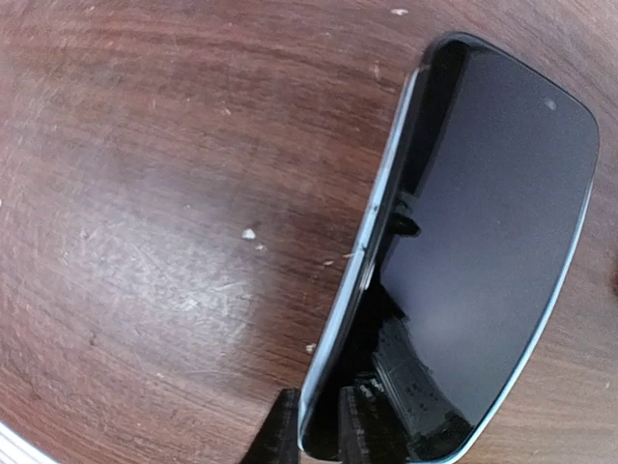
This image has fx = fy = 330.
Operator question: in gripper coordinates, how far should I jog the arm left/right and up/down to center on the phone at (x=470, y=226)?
1.9 in right, 2.0 in up

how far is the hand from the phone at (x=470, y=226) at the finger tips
roughly 2.9 in

